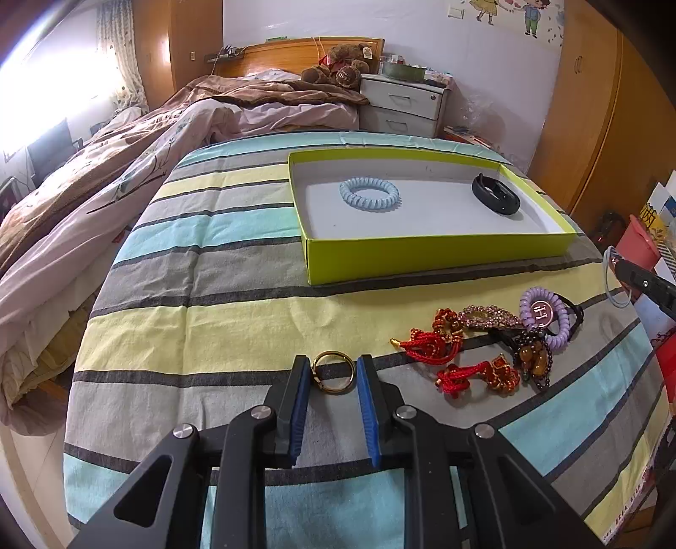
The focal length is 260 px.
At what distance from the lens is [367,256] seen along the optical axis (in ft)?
0.49

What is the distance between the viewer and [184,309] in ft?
0.46

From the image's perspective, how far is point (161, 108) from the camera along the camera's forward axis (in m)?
1.21

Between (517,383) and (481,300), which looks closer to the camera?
(517,383)

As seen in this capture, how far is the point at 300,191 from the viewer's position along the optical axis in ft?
0.76

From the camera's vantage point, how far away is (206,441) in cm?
6.2

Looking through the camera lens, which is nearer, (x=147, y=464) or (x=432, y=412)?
(x=147, y=464)

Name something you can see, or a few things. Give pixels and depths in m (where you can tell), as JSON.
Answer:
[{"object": "bed", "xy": [237, 321], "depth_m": 0.140}, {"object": "box", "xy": [423, 254], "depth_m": 0.155}, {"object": "gold ring", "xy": [334, 372]}]

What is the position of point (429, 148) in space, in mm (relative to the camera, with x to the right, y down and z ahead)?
(149, -234, 346)

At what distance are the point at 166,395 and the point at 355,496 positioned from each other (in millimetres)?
105

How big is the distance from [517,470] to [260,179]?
0.30m

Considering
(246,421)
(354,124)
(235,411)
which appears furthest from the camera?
(354,124)

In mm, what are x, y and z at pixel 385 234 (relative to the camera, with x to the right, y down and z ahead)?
(38, -47, 193)

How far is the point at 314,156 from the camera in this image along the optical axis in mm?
233

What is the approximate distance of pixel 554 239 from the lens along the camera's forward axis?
0.17 meters

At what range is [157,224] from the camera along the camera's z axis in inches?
7.70

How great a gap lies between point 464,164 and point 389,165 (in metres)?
0.10

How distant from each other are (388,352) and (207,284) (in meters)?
0.12
